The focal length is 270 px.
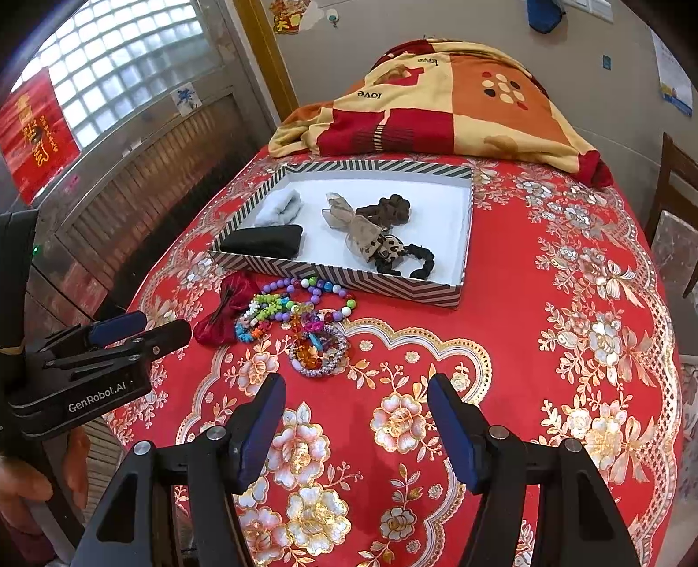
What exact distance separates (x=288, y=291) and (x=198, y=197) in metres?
0.547

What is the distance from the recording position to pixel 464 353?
22.1 centimetres

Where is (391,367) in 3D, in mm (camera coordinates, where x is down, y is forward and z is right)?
(73, 230, 38)

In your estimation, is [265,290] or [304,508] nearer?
[304,508]

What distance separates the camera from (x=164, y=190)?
1.756 feet

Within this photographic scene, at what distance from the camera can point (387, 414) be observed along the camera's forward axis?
0.669ft

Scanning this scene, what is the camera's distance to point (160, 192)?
0.525m

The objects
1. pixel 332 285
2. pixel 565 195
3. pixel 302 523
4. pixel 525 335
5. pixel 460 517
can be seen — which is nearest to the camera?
pixel 460 517

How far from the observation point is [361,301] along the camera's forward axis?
281 mm

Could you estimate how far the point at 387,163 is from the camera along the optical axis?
0.394 meters

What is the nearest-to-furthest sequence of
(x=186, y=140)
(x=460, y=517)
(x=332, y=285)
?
1. (x=460, y=517)
2. (x=332, y=285)
3. (x=186, y=140)

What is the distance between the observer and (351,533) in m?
0.144

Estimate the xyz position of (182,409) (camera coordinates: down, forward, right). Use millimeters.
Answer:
(139, 244, -193)

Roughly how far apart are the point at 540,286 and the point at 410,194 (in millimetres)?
224

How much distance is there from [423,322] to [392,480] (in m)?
0.146

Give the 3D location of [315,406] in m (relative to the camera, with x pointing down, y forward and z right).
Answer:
(0.108, 0.221, -0.030)

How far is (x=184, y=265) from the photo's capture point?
41.2cm

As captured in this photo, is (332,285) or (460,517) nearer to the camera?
(460,517)

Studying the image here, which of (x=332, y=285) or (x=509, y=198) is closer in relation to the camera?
(x=332, y=285)

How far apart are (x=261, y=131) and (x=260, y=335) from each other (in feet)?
2.586

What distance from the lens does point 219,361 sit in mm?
274

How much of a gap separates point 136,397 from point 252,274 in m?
0.263

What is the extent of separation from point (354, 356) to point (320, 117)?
1.753 feet
